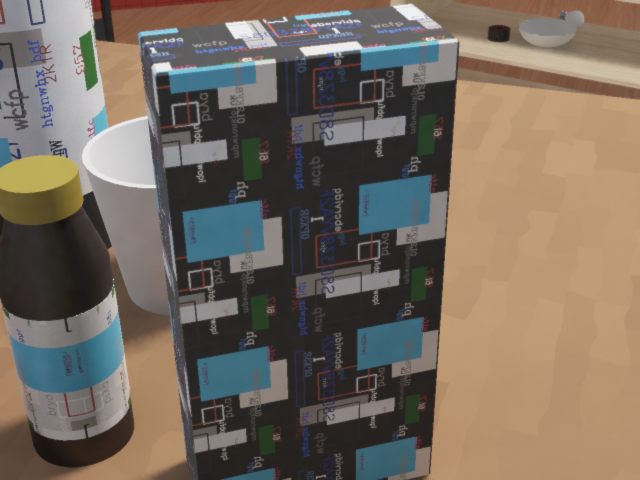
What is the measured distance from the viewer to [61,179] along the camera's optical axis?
337mm

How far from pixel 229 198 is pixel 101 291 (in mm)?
92

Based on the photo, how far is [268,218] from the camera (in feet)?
0.98

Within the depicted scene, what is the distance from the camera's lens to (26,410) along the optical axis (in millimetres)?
384

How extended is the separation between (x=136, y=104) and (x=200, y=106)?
0.46m

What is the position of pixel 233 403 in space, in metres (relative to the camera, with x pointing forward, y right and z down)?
(0.333, -0.031, 0.058)

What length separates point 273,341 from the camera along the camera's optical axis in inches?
12.78

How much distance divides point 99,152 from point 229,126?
0.694ft

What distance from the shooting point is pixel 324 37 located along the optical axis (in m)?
0.29

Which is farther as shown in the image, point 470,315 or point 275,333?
point 470,315

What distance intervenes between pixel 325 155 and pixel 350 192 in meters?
0.02

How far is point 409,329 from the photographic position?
34.0cm

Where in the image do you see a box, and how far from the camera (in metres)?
(304, 237), 0.307 metres

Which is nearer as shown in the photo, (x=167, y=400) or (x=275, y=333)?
(x=275, y=333)

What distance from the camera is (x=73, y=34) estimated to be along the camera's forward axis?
46.8cm

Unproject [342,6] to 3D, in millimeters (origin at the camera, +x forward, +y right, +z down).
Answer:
(3165, 76, -784)

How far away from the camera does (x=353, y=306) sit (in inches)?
12.88

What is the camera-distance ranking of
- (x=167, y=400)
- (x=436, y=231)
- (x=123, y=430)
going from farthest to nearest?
(x=167, y=400) > (x=123, y=430) > (x=436, y=231)
